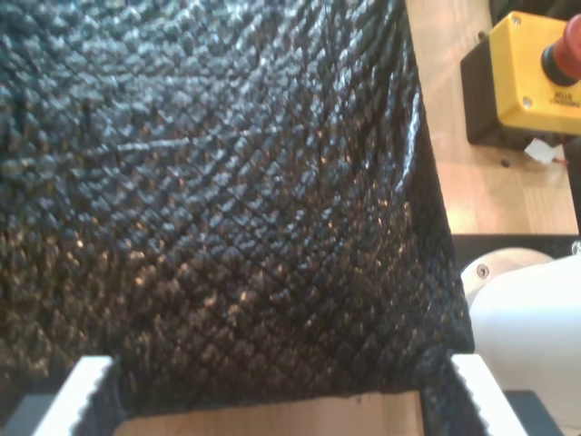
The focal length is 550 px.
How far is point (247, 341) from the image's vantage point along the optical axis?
0.221 m

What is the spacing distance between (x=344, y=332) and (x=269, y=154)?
85 millimetres

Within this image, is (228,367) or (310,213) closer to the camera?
(228,367)

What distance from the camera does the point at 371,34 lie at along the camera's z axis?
0.297 m

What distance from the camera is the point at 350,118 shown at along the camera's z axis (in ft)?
0.887

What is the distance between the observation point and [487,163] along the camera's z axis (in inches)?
15.71

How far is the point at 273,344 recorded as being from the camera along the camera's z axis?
0.224m

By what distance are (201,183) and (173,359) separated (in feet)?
0.238

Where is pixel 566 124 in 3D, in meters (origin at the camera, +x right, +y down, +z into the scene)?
(0.180, -0.064, 0.366)

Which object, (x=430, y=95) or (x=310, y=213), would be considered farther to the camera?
(x=430, y=95)

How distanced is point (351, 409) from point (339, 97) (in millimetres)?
179

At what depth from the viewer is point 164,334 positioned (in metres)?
0.214

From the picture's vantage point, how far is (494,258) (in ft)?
1.190

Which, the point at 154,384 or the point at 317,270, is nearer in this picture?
the point at 154,384

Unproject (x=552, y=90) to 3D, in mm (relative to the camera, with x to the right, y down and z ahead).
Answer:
(166, -84, 357)

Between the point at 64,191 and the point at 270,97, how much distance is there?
0.100 metres

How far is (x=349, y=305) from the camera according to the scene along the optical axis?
236 mm
